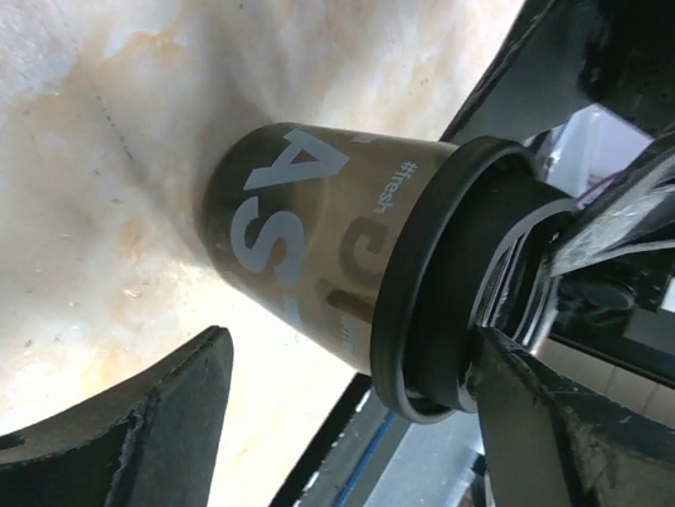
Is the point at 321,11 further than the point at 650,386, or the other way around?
the point at 650,386

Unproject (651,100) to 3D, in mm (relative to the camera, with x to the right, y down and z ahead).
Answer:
(119, -58, 204)

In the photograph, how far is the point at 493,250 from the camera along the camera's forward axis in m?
0.132

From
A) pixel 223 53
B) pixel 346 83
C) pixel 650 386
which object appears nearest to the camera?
pixel 223 53

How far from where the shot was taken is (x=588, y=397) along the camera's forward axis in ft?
0.309

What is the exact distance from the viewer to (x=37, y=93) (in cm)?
13.7

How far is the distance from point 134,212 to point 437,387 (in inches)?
4.19

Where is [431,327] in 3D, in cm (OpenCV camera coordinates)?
(2.3, 1.8, 13.5)

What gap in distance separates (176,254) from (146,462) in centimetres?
11.5

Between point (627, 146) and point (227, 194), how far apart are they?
2.351ft

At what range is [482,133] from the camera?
20.6 centimetres

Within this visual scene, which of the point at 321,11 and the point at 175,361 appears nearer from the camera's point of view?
the point at 175,361

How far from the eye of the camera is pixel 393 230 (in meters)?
0.138

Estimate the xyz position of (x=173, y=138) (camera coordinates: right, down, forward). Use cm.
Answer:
(-5.2, -3.6, 17.5)

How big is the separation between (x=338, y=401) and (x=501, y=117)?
222mm

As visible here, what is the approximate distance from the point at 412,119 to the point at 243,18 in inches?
5.57

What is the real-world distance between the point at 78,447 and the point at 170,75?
0.413 ft

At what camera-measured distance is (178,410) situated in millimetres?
102

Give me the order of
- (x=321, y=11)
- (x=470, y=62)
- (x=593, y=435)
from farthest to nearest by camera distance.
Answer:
1. (x=470, y=62)
2. (x=321, y=11)
3. (x=593, y=435)

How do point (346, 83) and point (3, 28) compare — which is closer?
point (3, 28)

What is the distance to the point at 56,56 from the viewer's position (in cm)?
13.7

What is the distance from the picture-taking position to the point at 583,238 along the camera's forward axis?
15.9 cm

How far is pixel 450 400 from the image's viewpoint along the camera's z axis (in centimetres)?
14.2
